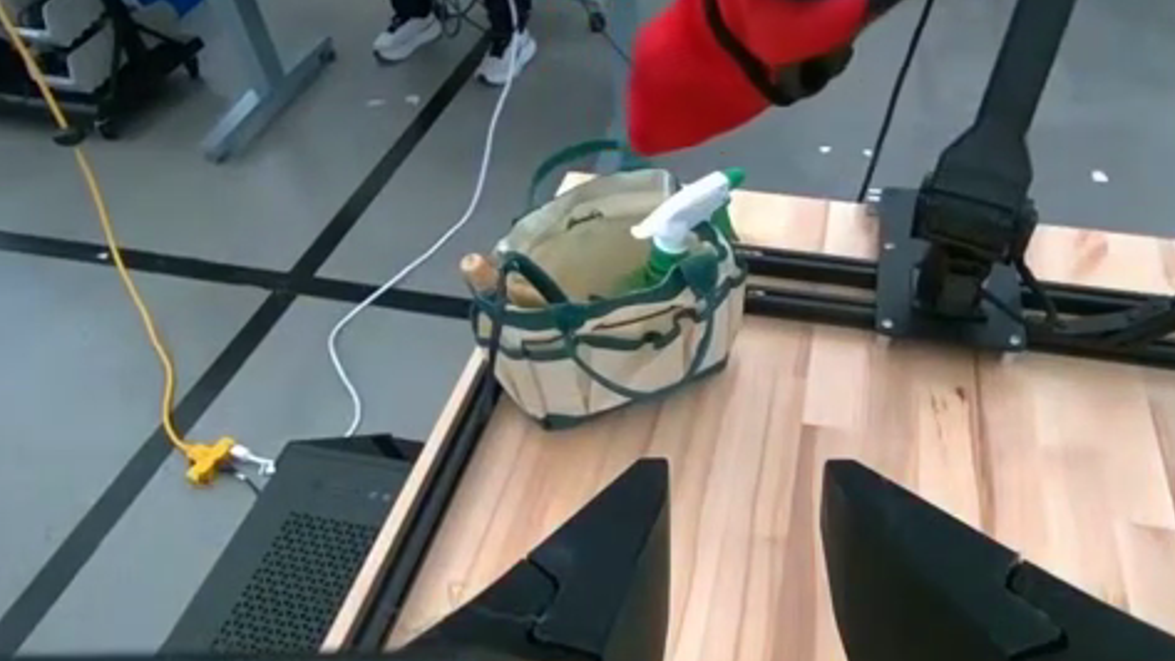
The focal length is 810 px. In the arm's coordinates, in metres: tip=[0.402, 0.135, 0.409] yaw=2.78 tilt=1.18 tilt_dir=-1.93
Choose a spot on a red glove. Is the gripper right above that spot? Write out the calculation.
Red glove: at (721, 43)
Going straight down, the gripper lands: below the picture
Gap right in the picture ≈ 0.005 m
Gap up in the picture ≈ 0.207 m
Picture right, in the arm's axes = (cos(yaw), sin(yaw)) = (cos(2.78), sin(2.78)) = (-0.935, 0.354)
Picture up, in the arm's axes = (-sin(yaw), cos(yaw)) = (-0.354, -0.935)
Move = gap right × picture right + gap up × picture up = 0.005 × (-0.935, 0.354) + 0.207 × (-0.354, -0.935) = (-0.078, -0.192) m
New position = tip + move = (0.402, 0.135) + (-0.078, -0.192) = (0.324, -0.057) m
Length of the move = √((-0.078)² + (-0.192)²) = 0.207 m
Lined up (within 0.02 m)? 0.207 ≥ 0.02, so no
